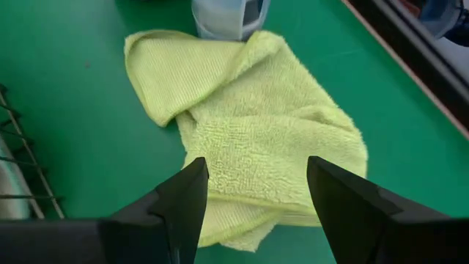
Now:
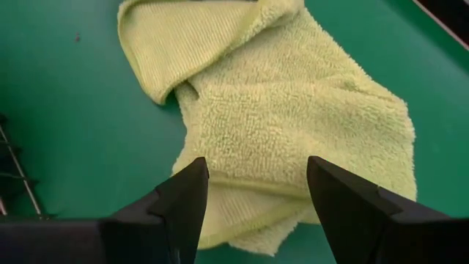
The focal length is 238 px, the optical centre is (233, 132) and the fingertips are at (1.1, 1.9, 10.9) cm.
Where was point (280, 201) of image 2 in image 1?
[260, 211]
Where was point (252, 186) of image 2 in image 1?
[239, 200]
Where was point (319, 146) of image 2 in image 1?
[291, 168]
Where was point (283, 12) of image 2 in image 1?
[266, 54]
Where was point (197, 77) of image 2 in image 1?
[194, 106]
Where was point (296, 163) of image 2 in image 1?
[272, 184]
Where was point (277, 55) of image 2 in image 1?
[261, 86]
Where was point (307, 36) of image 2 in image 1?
[286, 69]
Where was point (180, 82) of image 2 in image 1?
[180, 112]
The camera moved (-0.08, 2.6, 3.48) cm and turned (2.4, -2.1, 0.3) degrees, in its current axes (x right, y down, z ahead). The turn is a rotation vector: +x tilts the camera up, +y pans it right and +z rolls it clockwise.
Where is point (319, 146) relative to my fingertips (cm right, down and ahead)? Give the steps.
Same point in image 1: (291, 168)
Lens distortion: small
Without the rotation = (291, 168) rotated by (-2.4, 2.1, -0.3) degrees = (301, 178)
Shift in y = 178 − 146 = 32 px
Pixels from centre = 178 − 132 = 46 px
Depth = (focal length × move down − pixels from centre × move ahead) ÷ shift = (238 × 2.6 − 46 × 3.48) ÷ 32 = (618.8 − 160.08) ÷ 32 = 458.72 ÷ 32 = 14.3 cm
Right of the camera = (x − centre x) × depth ÷ focal length = (319 − 233) × 14.3 ÷ 238 = 5.2 cm
Down from the camera = (y − centre y) × depth ÷ focal length = (146 − 132) × 14.3 ÷ 238 = 0.8 cm
From the fingertips = (right, down, depth) − fingertips = (5.2, 0.8, 14.3) − (1.1, 1.9, 10.9) = (4.1, -1.1, 3.4) cm
Would the fingertips close on that exact spot? no
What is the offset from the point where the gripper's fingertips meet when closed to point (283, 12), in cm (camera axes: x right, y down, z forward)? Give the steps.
Same point in image 1: (266, 54)
Lens distortion: small
Without the rotation = (266, 54) rotated by (-2.4, 2.1, -0.3) degrees = (274, 64)
Shift in y = 64 − 12 = 52 px
Pixels from centre = 64 − 132 = -68 px
Depth = (focal length × move down − pixels from centre × move ahead) ÷ shift = (238 × 2.6 − (-68) × 3.48) ÷ 52 = (618.8 − (-236.64)) ÷ 52 = 855.44 ÷ 52 = 16.5 cm
Right of the camera = (x − centre x) × depth ÷ focal length = (283 − 233) × 16.5 ÷ 238 = 3.5 cm
Down from the camera = (y − centre y) × depth ÷ focal length = (12 − 132) × 16.5 ÷ 238 = -8.3 cm
From the fingertips = (right, down, depth) − fingertips = (3.5, -8.3, 16.5) − (1.1, 1.9, 10.9) = (2.4, -10.2, 5.6) cm
Would the fingertips close on that exact spot? no
